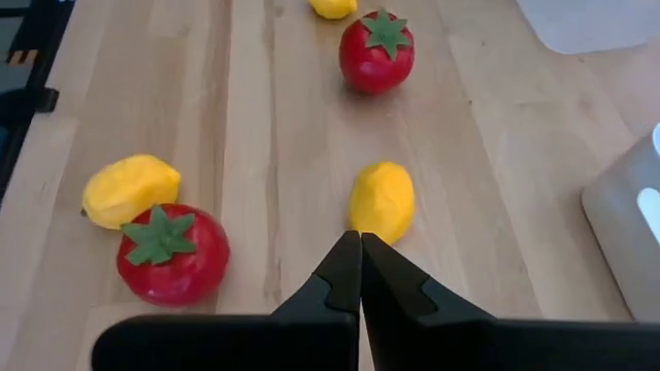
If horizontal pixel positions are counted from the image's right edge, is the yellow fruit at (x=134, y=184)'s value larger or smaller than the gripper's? larger
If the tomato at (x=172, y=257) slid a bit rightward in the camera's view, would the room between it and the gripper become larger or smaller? smaller
